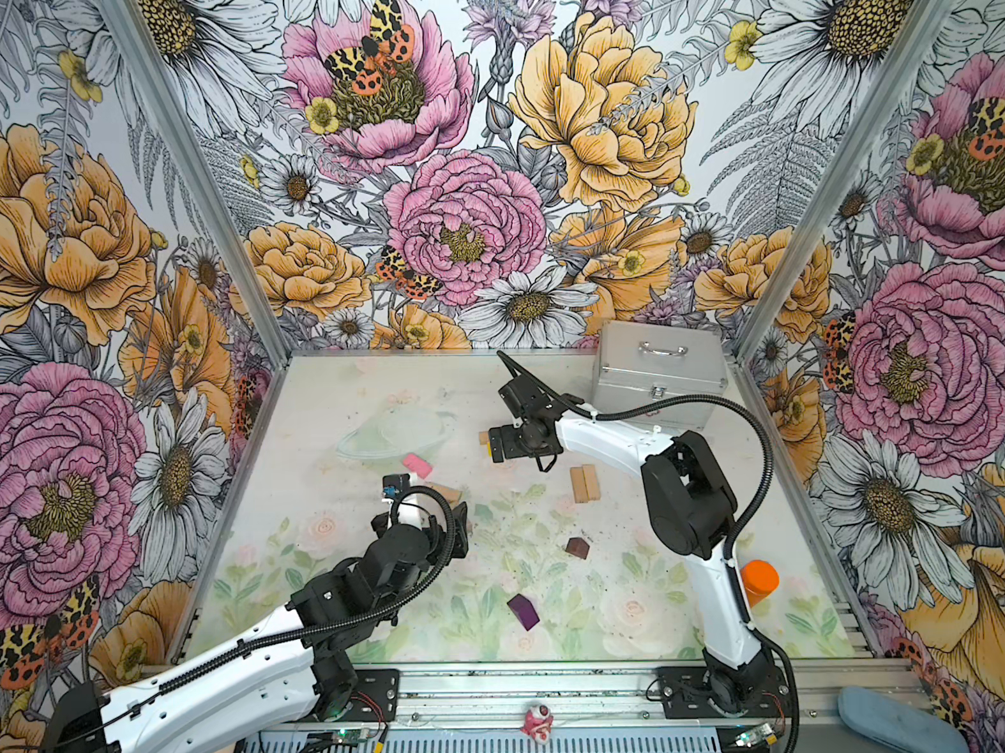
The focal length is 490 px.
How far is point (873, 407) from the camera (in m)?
0.861
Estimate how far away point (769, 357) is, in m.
1.178
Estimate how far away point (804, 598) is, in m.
0.854
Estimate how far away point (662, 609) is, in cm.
84.3
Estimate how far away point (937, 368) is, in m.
0.738
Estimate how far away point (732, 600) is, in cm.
61.8
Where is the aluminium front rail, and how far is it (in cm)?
(675, 707), 74.1 cm
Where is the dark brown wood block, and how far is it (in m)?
(576, 546), 0.898 m
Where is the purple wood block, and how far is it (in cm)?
(523, 609), 83.0 cm
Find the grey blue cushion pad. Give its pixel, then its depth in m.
(887, 720), 0.710 m
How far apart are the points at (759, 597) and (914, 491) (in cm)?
30.2
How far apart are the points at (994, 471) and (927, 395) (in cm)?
14.5
